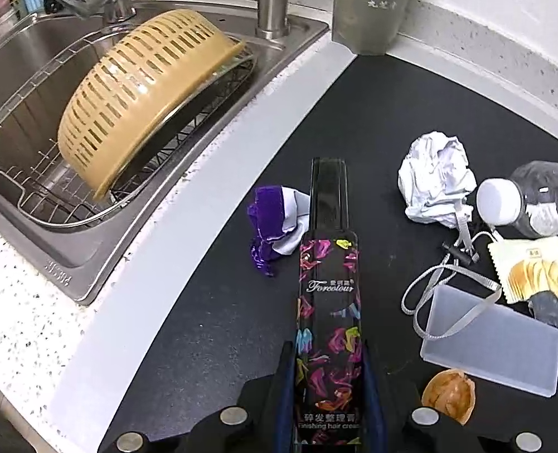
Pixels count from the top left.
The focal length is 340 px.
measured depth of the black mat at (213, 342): 18.6 cm.
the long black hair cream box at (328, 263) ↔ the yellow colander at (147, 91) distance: 18.6 cm.
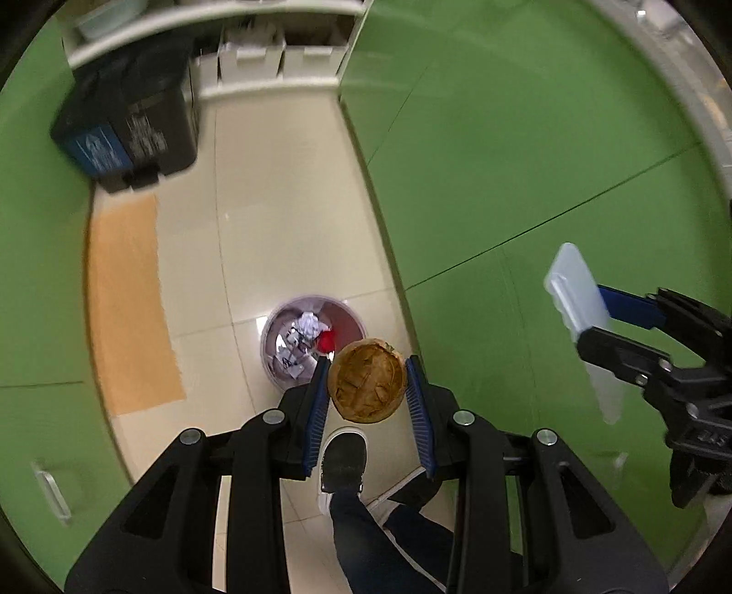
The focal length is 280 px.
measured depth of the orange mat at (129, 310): 56.8 cm.
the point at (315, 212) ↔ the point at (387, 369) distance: 73.3 cm.
